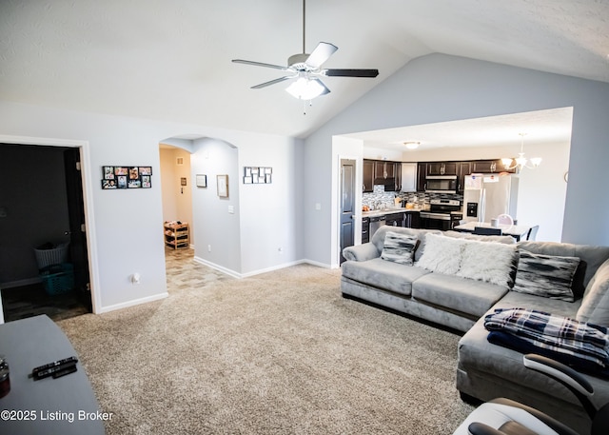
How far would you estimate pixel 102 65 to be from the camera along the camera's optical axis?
9.95ft

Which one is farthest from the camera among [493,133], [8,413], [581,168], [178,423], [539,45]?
[493,133]

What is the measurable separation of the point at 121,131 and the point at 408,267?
4.03 m

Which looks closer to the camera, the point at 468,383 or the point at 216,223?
the point at 468,383

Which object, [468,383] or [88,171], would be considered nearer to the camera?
[468,383]

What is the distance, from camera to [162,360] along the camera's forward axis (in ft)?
9.54

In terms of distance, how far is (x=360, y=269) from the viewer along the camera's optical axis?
4109mm

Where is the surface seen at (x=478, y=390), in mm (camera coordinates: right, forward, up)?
(1255, 2266, -1252)

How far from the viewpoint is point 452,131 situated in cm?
511

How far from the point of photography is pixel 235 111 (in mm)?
4516

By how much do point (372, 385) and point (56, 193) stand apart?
224 inches

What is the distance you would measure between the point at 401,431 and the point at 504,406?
2.49 feet

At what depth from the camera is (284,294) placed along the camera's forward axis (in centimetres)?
454

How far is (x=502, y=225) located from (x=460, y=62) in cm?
293

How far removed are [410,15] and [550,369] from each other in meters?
3.04

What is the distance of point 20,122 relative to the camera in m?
3.27

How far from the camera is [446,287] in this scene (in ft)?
10.9

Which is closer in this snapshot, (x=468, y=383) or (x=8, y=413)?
(x=8, y=413)

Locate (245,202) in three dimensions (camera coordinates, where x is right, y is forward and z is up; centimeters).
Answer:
(-98, 527, 26)

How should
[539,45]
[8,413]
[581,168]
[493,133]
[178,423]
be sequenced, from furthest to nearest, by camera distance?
[493,133], [581,168], [539,45], [178,423], [8,413]

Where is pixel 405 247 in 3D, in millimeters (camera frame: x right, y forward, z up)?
(1388, 4293, -417)

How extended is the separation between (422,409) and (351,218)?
417 cm

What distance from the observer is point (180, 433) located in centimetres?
205
